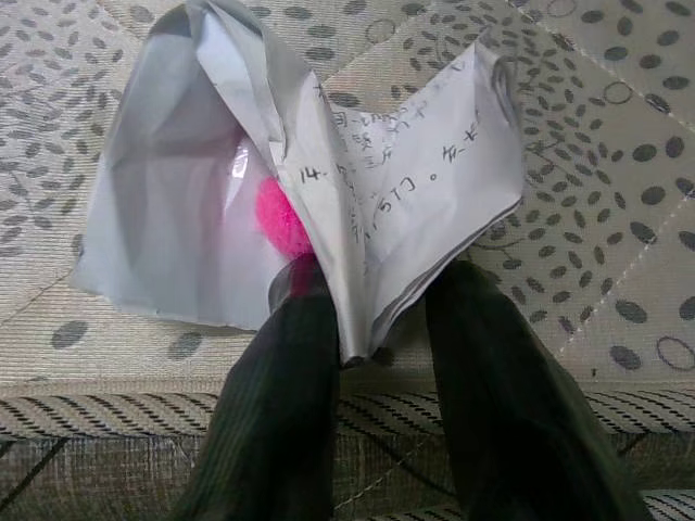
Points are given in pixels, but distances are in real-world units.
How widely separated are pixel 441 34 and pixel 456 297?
3.61 inches

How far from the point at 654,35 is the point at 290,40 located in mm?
117

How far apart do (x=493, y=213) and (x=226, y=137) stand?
0.222 feet

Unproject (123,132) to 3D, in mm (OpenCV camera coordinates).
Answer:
(-53, -30, 105)

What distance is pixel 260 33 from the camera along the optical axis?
0.099 m

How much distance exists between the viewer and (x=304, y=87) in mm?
105

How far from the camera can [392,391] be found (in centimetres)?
8.6

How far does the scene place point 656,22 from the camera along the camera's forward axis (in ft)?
0.471

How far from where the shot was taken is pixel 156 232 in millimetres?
100

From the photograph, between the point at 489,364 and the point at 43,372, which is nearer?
the point at 489,364

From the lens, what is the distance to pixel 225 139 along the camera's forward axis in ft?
0.366

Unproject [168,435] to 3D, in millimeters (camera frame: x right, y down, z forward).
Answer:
(-34, 35, 86)

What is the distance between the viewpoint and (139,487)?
8.5cm

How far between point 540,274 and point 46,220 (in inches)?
4.55

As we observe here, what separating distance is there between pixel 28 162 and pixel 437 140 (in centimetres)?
9.8

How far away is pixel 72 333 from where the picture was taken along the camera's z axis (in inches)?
3.63

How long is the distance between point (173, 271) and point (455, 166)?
6.8cm

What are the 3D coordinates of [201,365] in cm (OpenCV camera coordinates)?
(-2.9, 2.2, 9.0)

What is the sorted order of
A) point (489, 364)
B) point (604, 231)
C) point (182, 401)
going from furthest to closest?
point (604, 231) > point (182, 401) > point (489, 364)

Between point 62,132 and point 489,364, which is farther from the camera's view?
point 62,132

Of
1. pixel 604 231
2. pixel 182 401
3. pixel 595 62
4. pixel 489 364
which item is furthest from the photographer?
pixel 595 62

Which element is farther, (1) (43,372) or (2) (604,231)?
(2) (604,231)

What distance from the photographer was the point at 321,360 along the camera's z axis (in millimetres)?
69
